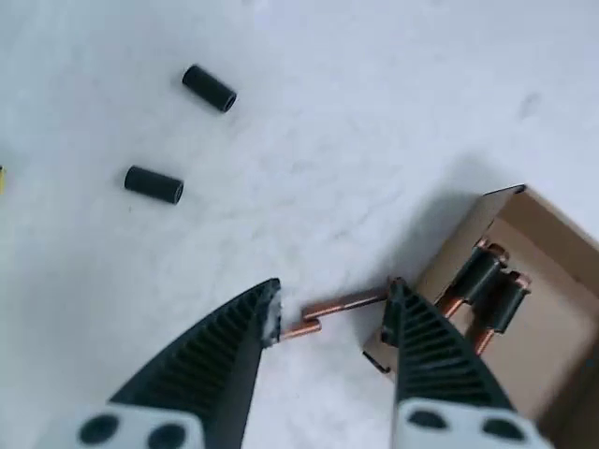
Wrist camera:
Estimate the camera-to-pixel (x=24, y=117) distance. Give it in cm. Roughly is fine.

Approx. 28 cm.

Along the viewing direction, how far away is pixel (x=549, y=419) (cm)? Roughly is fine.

Approx. 31 cm.

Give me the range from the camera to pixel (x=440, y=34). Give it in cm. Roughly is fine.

Approx. 31 cm.

